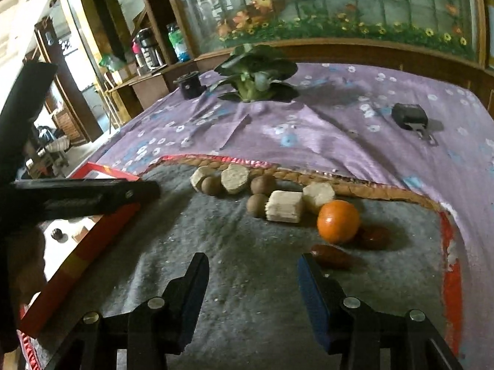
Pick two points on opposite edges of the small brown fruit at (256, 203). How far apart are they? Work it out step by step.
Physical span ≈ 2.1 cm
Edge pixels: (254, 217), (258, 193)
Span in pixels = √((258 - 254)² + (217 - 193)²) = 24 px
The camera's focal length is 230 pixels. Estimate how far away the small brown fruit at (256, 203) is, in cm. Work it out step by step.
Depth = focal length · physical span / span in pixels = 230 · 2.1 / 24 = 20.1 cm
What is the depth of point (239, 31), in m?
1.108
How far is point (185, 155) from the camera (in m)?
0.319
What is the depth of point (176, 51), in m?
1.289
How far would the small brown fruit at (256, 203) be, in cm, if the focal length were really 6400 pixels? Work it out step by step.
Depth = focal length · physical span / span in pixels = 6400 · 2.1 / 24 = 560.0 cm
